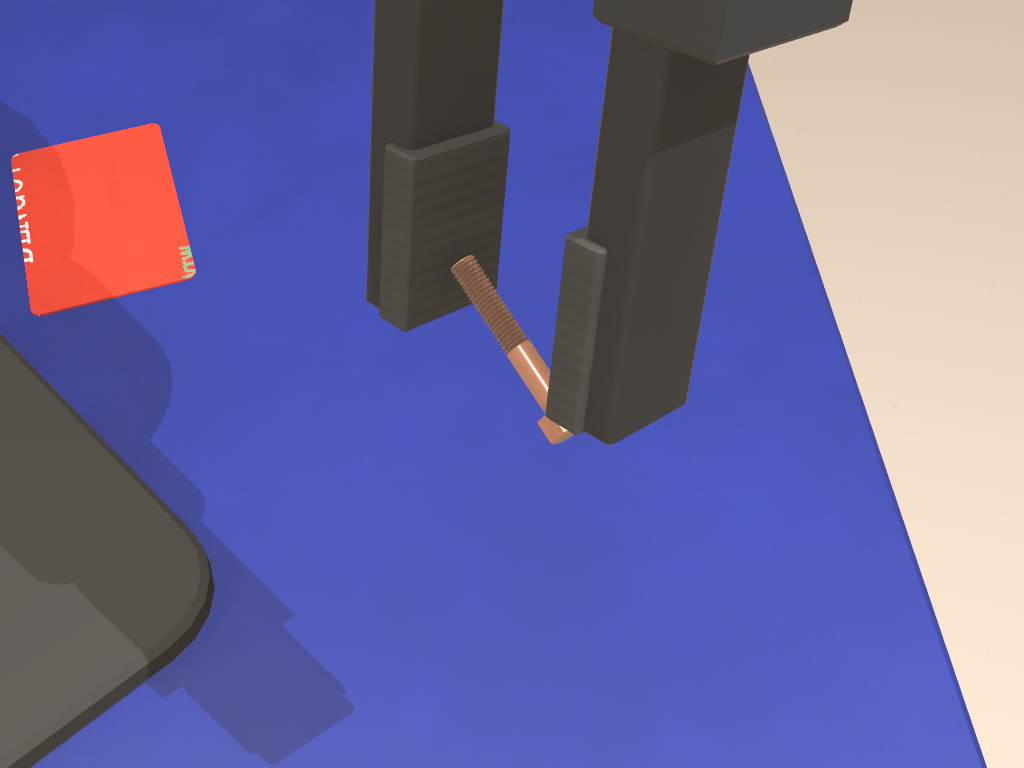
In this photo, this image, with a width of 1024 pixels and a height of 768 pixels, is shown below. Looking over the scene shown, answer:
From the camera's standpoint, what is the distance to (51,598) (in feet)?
1.172

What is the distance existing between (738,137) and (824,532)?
0.560 feet

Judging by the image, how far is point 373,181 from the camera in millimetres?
232

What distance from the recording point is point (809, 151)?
1.890m

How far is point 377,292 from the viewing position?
9.55 inches

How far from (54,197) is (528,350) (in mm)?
298

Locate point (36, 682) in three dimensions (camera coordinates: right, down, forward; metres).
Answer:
(-0.120, 0.075, 0.341)

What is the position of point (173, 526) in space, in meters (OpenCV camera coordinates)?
(-0.093, 0.039, 0.371)

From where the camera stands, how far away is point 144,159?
1.601ft

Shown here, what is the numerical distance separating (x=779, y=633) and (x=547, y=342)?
0.394 feet

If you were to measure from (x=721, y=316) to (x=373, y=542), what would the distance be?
13.4cm

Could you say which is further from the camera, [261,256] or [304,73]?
[304,73]

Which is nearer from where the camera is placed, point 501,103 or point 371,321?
point 371,321

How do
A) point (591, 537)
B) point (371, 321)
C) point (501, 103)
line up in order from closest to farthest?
point (591, 537) → point (371, 321) → point (501, 103)

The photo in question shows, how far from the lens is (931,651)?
0.349m

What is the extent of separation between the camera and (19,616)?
35.4 cm

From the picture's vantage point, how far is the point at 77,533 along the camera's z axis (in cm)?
37.1
